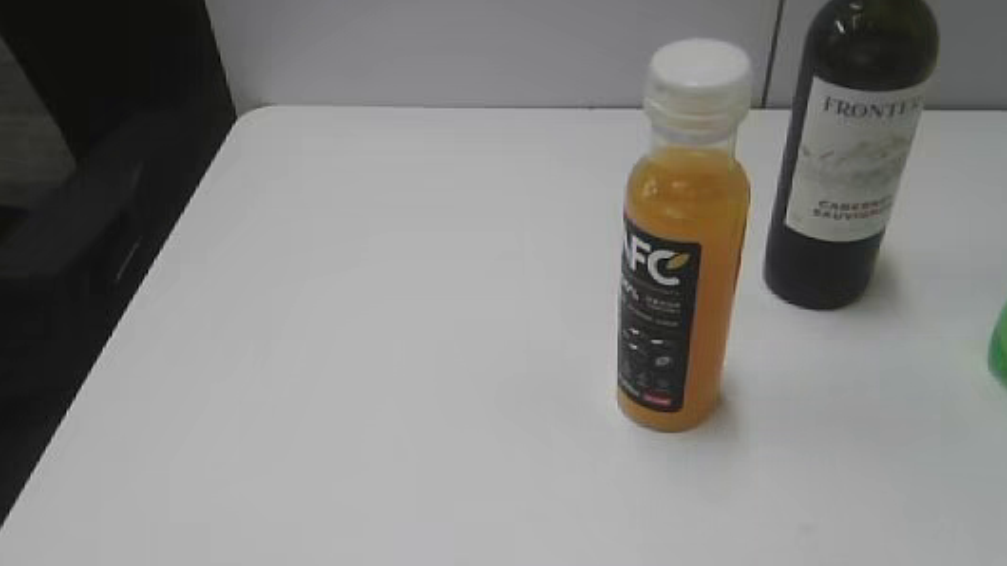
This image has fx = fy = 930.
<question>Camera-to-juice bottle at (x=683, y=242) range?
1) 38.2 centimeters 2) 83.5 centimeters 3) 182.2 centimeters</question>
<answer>1) 38.2 centimeters</answer>
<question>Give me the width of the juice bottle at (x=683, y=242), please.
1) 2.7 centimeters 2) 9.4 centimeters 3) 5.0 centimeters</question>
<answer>3) 5.0 centimeters</answer>
